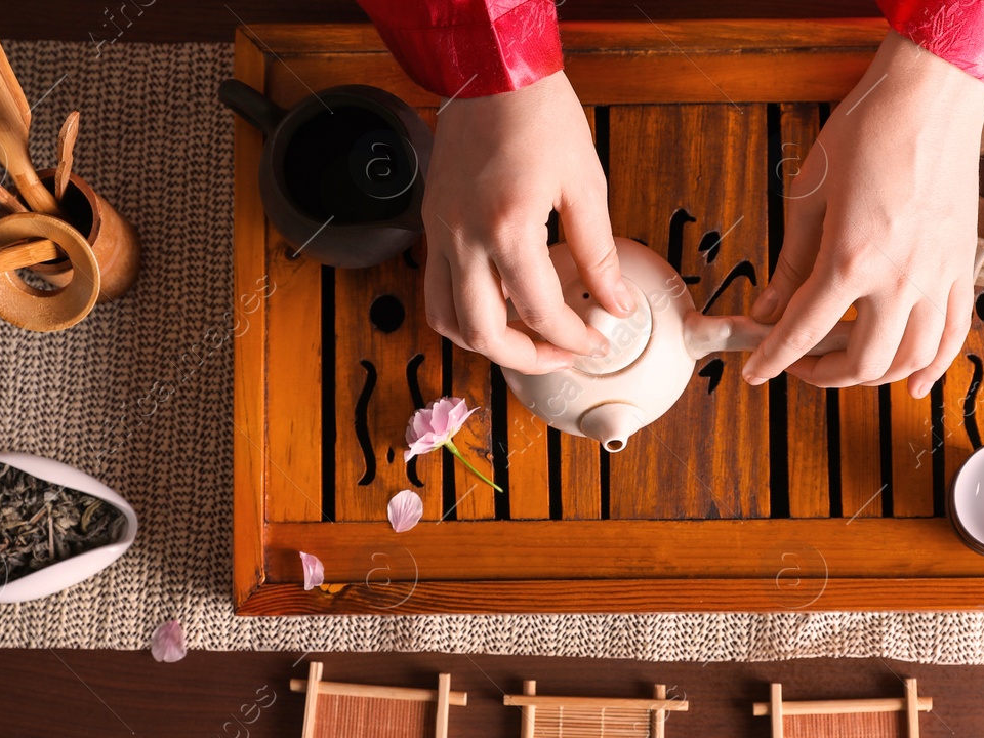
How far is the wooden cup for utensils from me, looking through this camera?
The camera sees the wooden cup for utensils at a depth of 0.512 m.
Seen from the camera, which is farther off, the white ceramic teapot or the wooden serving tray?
Of the white ceramic teapot and the wooden serving tray, the one with the larger depth is the wooden serving tray.
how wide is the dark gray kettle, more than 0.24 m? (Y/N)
N.
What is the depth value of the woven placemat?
The estimated depth of the woven placemat from the camera is 0.589 m.
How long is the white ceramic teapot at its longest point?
End to end, the white ceramic teapot spans about 0.144 m.
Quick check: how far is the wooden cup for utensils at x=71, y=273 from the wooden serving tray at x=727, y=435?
Between the wooden cup for utensils at x=71, y=273 and the wooden serving tray at x=727, y=435, the distance is 0.331 m.
